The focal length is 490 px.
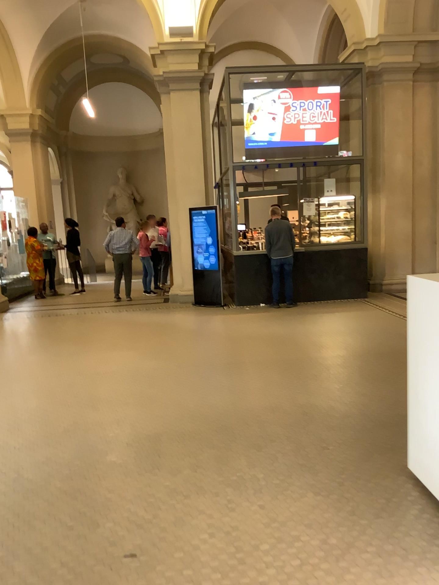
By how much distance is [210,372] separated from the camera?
4832 mm

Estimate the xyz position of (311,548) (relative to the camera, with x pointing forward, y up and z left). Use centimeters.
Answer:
(221, -117, -41)

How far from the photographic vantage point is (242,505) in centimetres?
257

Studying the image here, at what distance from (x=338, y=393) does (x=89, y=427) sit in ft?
6.69

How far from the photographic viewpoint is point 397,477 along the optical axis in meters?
2.78

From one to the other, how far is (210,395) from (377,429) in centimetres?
144

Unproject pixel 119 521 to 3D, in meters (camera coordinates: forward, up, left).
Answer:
(2.48, -1.18, 0.52)

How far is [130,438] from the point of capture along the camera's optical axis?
3428mm

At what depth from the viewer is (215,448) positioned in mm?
3232

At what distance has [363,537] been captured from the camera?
2271 millimetres

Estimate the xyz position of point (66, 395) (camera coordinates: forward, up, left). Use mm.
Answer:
(4371, -940, 1385)

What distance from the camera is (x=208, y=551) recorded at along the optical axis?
222 cm

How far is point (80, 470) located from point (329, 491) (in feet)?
4.95

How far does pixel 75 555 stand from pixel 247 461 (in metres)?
1.16

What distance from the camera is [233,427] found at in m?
3.54

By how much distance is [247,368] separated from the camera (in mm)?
4914
